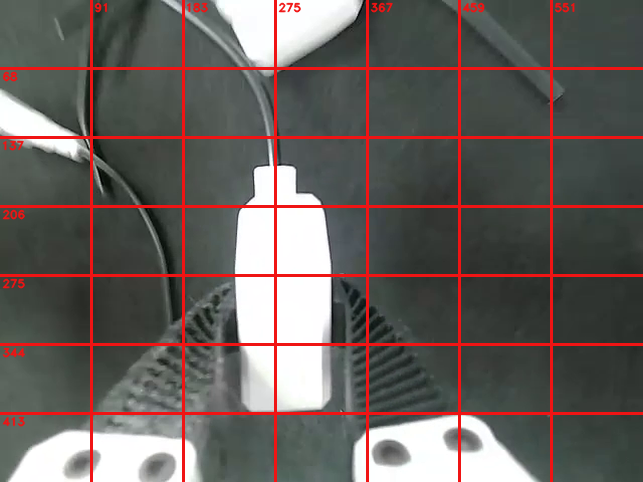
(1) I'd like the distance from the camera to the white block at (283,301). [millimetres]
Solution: 115
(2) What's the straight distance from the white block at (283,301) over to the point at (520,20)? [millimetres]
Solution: 148
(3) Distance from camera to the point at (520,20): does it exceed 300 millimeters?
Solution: No.
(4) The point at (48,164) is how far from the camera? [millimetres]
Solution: 218
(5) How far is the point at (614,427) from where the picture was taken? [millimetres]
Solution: 161
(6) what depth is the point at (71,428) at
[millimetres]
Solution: 205
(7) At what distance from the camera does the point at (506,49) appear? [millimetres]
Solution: 179
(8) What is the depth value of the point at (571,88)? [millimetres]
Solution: 173
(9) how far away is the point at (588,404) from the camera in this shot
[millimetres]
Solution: 164
